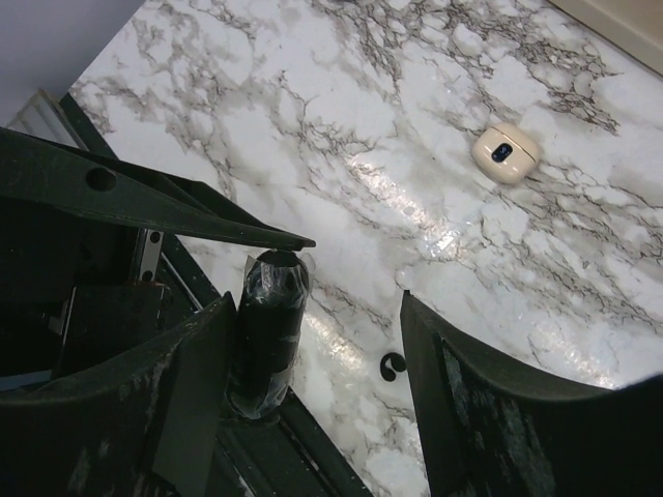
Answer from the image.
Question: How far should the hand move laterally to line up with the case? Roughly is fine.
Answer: right by 156 mm

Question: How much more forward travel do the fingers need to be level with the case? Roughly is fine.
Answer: 207 mm

